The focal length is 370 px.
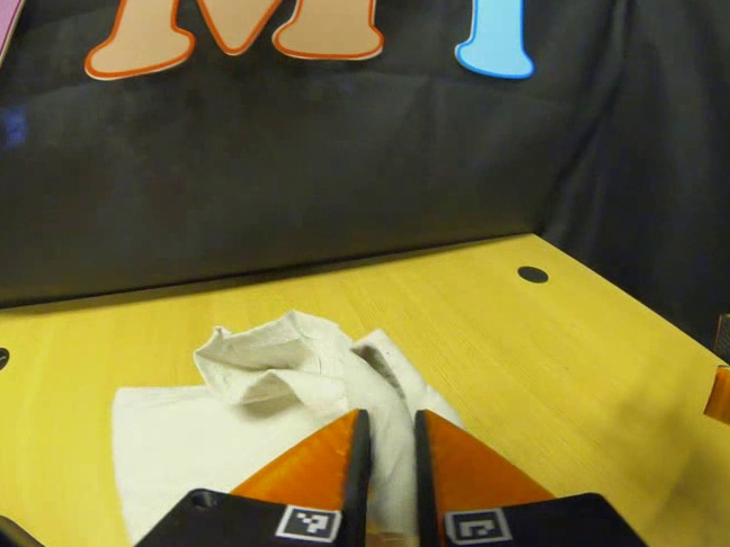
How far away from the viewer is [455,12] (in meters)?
0.344

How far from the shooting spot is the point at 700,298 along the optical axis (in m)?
0.459

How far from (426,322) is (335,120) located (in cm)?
30.5

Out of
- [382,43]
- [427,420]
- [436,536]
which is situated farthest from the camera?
[382,43]

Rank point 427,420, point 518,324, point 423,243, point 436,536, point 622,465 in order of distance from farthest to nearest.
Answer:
point 423,243 > point 518,324 > point 622,465 > point 427,420 > point 436,536

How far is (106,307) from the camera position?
408 millimetres

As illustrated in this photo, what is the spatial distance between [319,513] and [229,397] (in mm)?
190

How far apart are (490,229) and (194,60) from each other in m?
0.547

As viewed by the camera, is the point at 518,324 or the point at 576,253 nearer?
the point at 518,324

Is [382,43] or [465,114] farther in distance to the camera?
[465,114]

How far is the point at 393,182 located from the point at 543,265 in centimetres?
33.7

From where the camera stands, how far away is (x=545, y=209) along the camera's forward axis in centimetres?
63.4

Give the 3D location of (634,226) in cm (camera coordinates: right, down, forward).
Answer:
(53.0, -10.4, 56.2)

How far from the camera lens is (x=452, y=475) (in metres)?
0.095

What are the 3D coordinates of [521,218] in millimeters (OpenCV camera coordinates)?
(291, -117, 623)

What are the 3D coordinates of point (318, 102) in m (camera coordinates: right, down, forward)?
(-0.058, -0.221, 0.370)

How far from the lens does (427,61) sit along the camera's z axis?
0.381 m

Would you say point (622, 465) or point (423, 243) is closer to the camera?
point (622, 465)

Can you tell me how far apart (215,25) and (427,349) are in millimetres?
472

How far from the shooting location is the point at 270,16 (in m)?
0.281

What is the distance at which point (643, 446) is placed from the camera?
0.254 m

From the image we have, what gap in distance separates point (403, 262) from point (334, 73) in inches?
13.60

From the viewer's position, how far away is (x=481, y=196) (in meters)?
0.557
